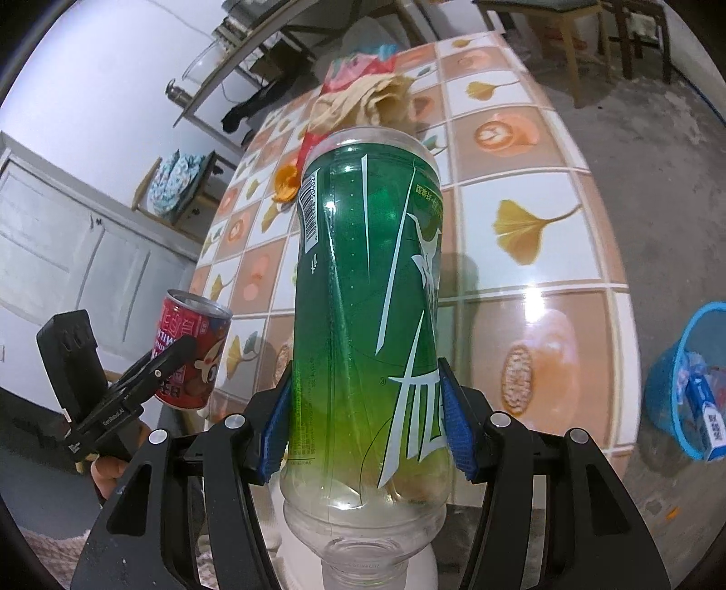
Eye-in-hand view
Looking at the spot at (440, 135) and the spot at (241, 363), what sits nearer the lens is the spot at (440, 135).
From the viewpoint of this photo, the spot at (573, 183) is 14.9 cm away.
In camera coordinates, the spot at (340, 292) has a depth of 8.9 cm.
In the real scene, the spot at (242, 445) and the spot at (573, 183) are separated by 23.6 cm, point to point.
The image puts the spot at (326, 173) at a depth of 10.0 cm.
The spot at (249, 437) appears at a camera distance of 6.9 cm.
